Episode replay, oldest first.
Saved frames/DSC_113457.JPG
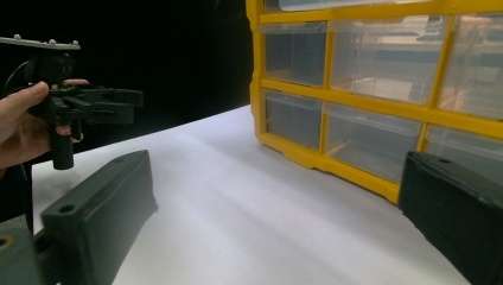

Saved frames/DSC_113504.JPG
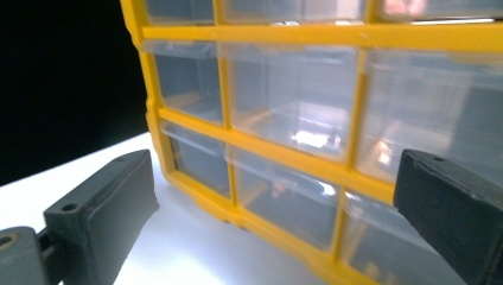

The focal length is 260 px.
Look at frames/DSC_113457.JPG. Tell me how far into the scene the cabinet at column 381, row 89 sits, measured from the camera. Approx. 11.2 in.
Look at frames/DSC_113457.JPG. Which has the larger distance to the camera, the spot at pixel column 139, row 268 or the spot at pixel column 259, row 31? The spot at pixel column 259, row 31.
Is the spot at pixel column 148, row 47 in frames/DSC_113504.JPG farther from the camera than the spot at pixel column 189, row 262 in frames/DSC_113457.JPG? Yes.
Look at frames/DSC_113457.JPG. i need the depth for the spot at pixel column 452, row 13 Approx. 8.4 in.
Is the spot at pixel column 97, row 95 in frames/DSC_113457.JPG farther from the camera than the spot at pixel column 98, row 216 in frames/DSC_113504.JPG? Yes.
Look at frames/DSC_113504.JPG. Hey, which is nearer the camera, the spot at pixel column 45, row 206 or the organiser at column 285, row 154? The organiser at column 285, row 154.
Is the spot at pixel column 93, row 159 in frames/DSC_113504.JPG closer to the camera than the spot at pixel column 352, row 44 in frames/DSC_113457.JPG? No.
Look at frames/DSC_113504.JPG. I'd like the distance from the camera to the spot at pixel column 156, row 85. Approx. 12.4 in.
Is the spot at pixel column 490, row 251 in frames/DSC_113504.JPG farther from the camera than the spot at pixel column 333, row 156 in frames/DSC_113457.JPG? No.
